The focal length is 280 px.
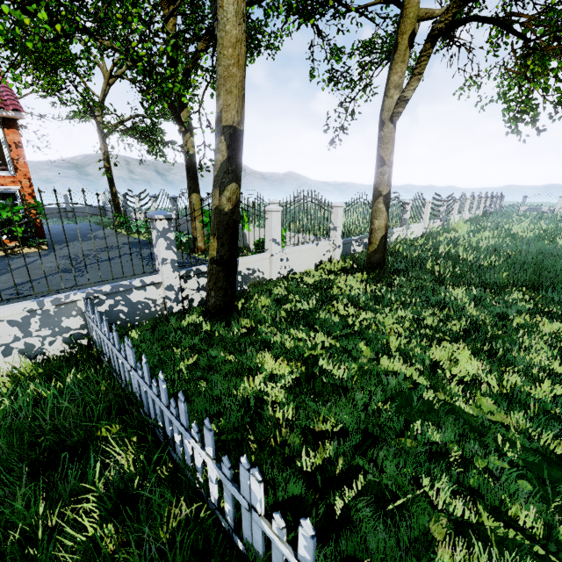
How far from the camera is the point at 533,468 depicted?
124 inches

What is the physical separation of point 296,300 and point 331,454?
4085 mm

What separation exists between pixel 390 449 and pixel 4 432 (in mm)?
4304

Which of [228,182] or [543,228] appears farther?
[543,228]

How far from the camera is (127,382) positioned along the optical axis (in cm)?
402

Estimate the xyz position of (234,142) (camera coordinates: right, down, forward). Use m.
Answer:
(-0.88, -2.61, 5.29)

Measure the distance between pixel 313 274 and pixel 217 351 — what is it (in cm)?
499

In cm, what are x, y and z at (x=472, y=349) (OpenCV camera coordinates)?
(340, 121, 498)

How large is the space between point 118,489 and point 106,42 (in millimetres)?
14456

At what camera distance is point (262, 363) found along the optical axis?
4414mm

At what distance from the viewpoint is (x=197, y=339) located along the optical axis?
5.29 metres

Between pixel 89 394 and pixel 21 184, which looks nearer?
pixel 89 394

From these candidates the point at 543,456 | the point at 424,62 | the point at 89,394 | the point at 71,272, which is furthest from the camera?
the point at 71,272

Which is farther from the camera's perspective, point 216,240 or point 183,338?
point 216,240

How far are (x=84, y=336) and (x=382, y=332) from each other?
5.75 metres

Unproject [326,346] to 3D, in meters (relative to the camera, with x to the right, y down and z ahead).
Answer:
(0.90, 1.30, 5.57)

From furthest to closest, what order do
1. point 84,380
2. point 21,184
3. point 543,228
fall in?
point 543,228 → point 21,184 → point 84,380

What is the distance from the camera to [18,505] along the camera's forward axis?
97.9 inches

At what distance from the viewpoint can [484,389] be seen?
391cm

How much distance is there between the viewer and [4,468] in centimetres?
305

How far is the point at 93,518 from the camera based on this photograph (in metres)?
2.53

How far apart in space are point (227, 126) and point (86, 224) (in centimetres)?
2542

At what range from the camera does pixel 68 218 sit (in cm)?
2852
